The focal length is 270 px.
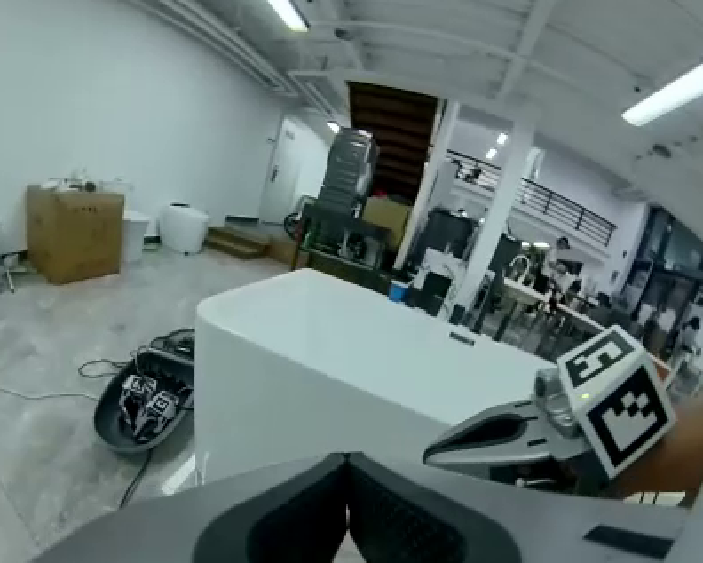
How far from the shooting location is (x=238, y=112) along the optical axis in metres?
3.517

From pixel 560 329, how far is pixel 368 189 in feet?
10.548

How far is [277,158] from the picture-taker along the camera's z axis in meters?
4.816

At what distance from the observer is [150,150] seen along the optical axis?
2444mm

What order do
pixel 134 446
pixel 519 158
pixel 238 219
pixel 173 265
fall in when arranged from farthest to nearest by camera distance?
pixel 238 219
pixel 519 158
pixel 173 265
pixel 134 446

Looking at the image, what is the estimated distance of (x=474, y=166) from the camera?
27.317 ft

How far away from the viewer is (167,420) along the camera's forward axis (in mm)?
695

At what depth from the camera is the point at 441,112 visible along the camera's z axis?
344.6 cm

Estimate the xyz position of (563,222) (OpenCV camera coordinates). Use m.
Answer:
(6.937, -2.121, 7.612)

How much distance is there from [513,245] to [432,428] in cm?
333.8

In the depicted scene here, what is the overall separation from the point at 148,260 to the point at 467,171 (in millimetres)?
9212

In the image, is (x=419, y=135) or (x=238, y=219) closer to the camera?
(x=419, y=135)

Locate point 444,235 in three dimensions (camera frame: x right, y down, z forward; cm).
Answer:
(118.6, -60.6, 336.4)

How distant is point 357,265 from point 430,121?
95.59 inches

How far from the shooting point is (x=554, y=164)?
7.491 meters

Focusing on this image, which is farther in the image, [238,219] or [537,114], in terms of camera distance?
[238,219]

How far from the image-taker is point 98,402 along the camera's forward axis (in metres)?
0.636

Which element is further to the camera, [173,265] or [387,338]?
[173,265]

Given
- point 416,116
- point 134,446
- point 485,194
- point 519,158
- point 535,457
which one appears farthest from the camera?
point 485,194

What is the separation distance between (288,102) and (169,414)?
5.288 meters

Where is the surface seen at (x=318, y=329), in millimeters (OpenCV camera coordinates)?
(-133, 193, 1067)

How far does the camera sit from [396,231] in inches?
129.38

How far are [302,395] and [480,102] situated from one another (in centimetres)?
369.7
